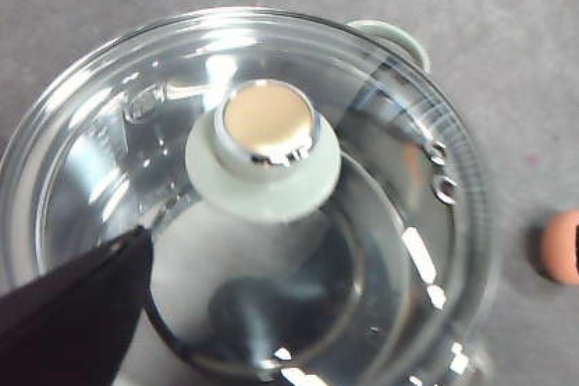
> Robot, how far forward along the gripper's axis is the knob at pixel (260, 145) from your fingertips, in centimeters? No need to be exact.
~13 centimeters
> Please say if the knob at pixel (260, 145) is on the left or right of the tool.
Left
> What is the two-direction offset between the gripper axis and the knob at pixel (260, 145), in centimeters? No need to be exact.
Left 4 centimeters and down 3 centimeters
